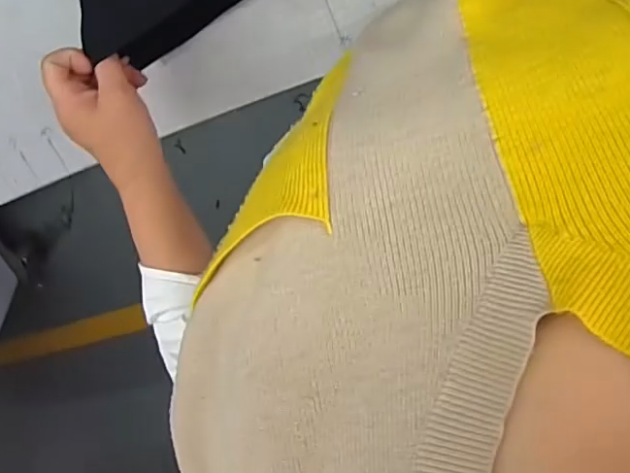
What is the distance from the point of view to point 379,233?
0.710ft

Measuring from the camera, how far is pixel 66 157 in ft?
2.025

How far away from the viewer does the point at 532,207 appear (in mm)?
190

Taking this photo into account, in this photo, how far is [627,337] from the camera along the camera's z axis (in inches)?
5.97

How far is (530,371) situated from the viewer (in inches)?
6.52

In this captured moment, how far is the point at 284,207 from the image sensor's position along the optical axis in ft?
0.790

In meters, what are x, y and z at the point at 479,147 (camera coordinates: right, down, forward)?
(0.060, -0.032, 0.209)

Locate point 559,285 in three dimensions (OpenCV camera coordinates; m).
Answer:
(0.072, 0.016, 0.170)

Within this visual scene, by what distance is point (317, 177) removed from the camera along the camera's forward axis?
0.783 feet

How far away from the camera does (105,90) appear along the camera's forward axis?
1.276 feet

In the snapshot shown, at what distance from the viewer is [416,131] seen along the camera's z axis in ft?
0.742
